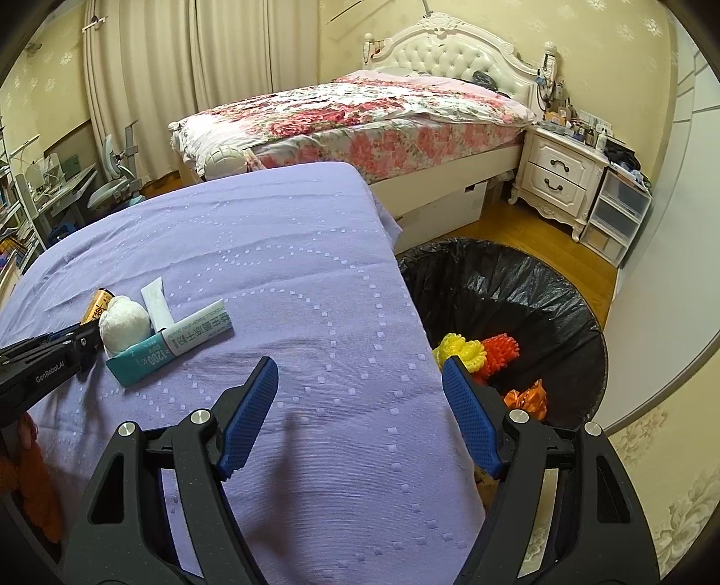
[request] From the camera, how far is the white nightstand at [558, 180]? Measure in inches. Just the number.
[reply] 47.8
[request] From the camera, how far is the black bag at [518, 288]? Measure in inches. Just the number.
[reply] 12.7
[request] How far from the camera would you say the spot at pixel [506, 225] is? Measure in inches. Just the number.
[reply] 54.7
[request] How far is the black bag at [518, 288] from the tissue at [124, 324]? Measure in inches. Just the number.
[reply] 16.0
